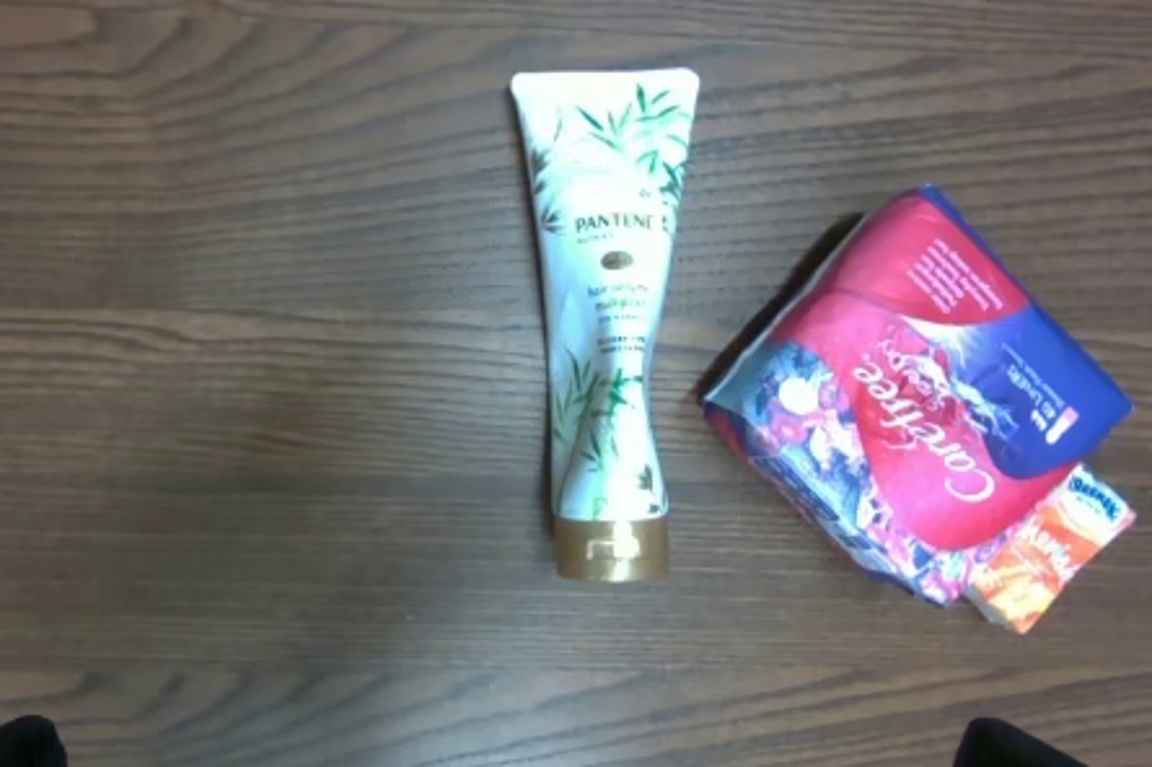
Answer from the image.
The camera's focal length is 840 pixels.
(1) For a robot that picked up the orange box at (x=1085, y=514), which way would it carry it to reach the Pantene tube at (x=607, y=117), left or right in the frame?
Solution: left
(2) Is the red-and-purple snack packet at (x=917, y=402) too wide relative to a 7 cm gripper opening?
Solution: Yes.
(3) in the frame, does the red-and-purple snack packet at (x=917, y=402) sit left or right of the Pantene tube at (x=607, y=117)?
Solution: right
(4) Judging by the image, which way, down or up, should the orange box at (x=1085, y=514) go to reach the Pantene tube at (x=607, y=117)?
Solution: up
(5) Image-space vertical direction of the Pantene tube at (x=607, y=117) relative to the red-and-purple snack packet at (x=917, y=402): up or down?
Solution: up
